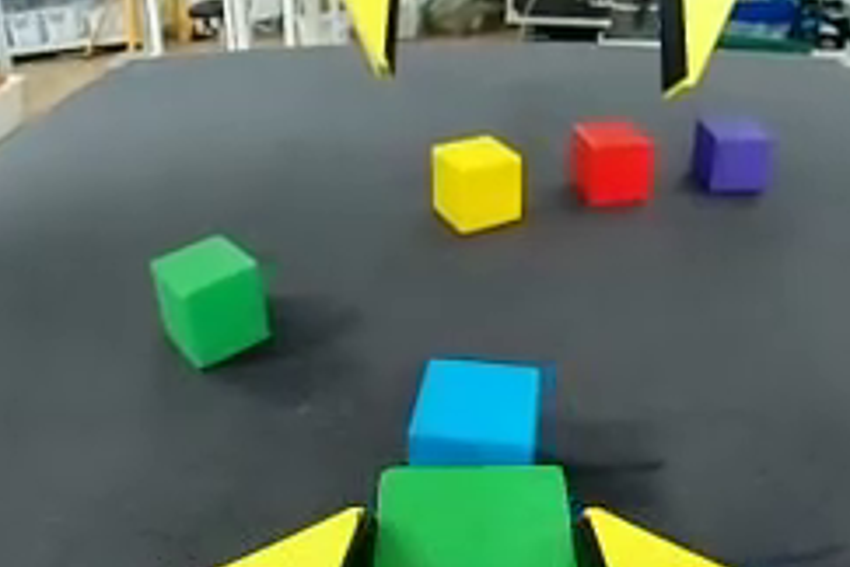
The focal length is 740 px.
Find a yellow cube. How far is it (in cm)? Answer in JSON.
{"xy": [473, 173], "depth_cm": 31.4}
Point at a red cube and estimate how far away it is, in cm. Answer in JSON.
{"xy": [613, 155], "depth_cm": 33.8}
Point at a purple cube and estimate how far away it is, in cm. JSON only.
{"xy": [732, 162], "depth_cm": 35.4}
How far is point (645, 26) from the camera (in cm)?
256.0
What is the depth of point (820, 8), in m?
3.951
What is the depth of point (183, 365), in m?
0.234
